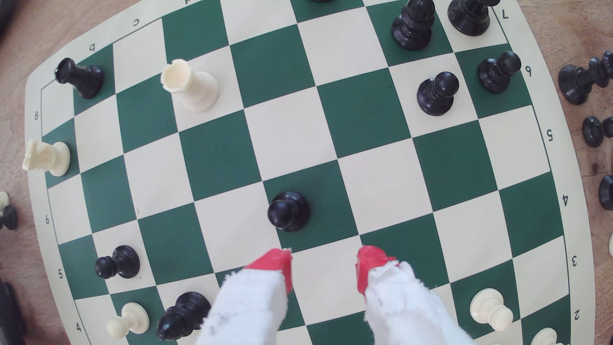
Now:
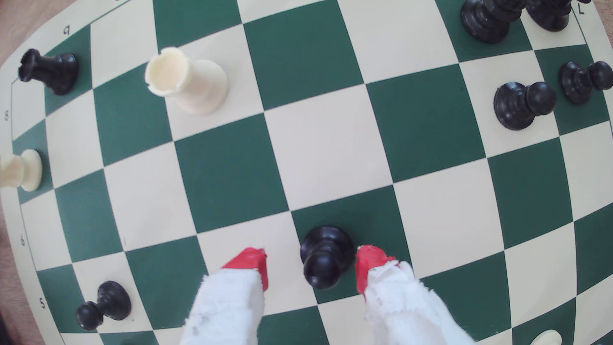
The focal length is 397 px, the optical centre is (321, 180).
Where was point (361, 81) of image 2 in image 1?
[313, 84]
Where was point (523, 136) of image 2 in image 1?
[443, 120]
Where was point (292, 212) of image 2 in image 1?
[264, 181]
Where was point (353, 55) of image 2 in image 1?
[308, 67]
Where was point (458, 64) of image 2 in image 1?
[387, 68]
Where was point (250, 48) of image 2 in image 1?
[234, 64]
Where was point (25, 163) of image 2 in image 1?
[56, 151]
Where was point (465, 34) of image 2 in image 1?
[394, 45]
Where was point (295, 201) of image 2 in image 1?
[266, 173]
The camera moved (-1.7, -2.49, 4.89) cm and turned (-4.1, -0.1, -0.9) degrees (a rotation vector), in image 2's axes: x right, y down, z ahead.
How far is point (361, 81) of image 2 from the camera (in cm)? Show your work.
In image 1: (313, 84)
Lens distortion: small
With the camera's turn undone = (313, 84) rotated by (4.1, 0.1, 0.9) degrees = (315, 53)
Disparity in x = 315 - 361 = -46 px
Pixels from centre = 315 - 321 = -6 px
Depth = (focal length * move right - pixels from centre * move ahead) / disparity = (397 * (-1.7) - (-6) * 4.89) / (-46) = (-674.9 - (-29.34)) / (-46) = -645.56 / (-46) = 14.0 cm
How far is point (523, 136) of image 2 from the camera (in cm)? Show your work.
In image 1: (443, 120)
Lens distortion: too large to triangulate
Depth ≈ 13.5 cm
